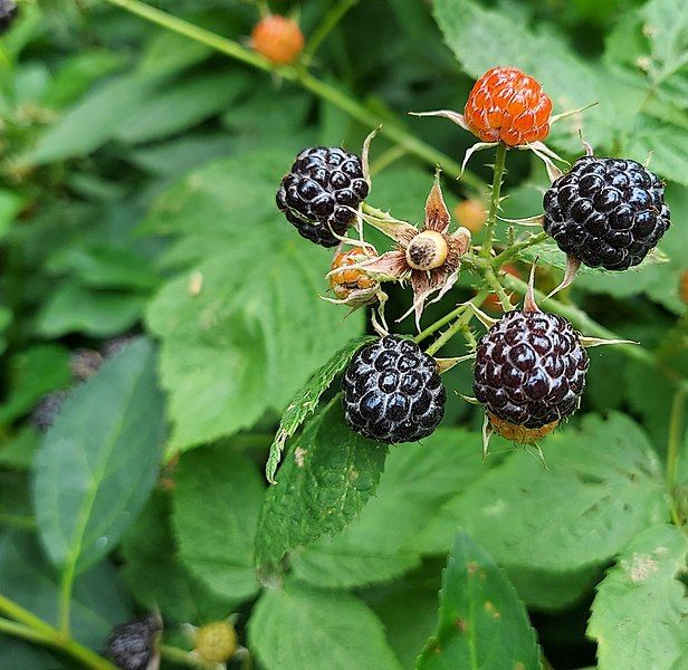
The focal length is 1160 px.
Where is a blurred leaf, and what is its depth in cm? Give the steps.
Location: (563, 498)
Endpoints: (429, 541), (659, 467)
Span in the image = √((659 − 429)² + (541 − 467)²) = 242 px
Actual span ≈ 3.1 cm
Depth = focal length × actual span / span in the image = 1160 × 3.1 / 242 = 14.9 cm
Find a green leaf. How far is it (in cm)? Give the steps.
Location: (248, 315)
Endpoints: (230, 433), (248, 156)
Span in the image = √((248 − 230)² + (433 − 156)²) = 278 px
Actual span ≈ 4.4 cm
Depth = focal length × actual span / span in the image = 1160 × 4.4 / 278 = 18.4 cm
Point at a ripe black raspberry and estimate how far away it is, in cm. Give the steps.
Location: (607, 212)
Endpoints: (544, 208), (668, 217)
Span in the image = √((668 − 544)² + (217 − 208)²) = 124 px
Actual span ≈ 1.4 cm
Depth = focal length × actual span / span in the image = 1160 × 1.4 / 124 = 13.1 cm
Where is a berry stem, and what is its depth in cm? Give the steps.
Location: (675, 447)
Endpoints: (674, 522), (679, 388)
Span in the image = √((679 − 674)² + (522 − 388)²) = 134 px
Actual span ≈ 2.0 cm
Depth = focal length × actual span / span in the image = 1160 × 2.0 / 134 = 17.3 cm
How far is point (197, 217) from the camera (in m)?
0.209
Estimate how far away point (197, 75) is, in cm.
24.1
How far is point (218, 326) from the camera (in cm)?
18.5
